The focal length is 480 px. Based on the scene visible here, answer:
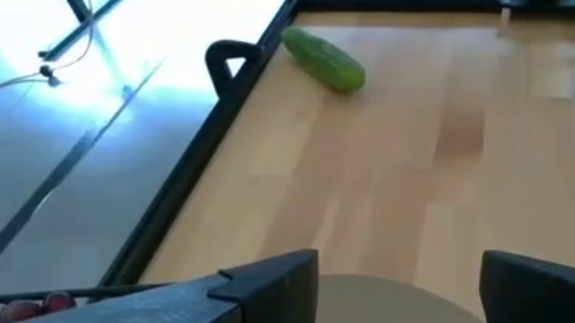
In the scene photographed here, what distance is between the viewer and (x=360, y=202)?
1.495ft

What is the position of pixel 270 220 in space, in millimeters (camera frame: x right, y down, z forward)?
(-15, 57, 463)

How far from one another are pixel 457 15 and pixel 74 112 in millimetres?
2119

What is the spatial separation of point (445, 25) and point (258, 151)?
1.088 ft

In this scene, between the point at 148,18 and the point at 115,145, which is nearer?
the point at 115,145

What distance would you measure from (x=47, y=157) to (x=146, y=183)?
54.7cm

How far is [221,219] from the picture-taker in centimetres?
47.8

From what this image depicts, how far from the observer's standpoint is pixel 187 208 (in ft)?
1.635

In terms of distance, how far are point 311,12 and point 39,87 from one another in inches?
89.94

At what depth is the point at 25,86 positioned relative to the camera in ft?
8.818

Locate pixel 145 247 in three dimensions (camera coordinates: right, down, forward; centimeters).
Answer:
(-12.9, 8.0, 46.1)

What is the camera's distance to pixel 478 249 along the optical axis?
1.266 feet

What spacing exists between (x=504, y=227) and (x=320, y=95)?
286 mm

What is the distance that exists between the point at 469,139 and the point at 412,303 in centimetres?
20.3

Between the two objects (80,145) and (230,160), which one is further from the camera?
(80,145)

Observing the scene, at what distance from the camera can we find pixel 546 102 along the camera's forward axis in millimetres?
500

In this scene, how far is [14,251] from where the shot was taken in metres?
1.791

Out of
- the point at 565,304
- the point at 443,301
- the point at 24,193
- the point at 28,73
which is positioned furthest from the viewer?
the point at 28,73

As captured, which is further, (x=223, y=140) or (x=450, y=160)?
(x=223, y=140)

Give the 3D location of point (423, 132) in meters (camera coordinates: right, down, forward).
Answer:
(0.149, -0.032, 0.509)

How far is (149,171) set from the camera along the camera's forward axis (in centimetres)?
196.6

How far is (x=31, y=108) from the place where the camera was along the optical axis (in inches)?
98.77

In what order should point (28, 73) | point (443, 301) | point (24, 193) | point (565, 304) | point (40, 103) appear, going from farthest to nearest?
point (28, 73)
point (40, 103)
point (24, 193)
point (443, 301)
point (565, 304)
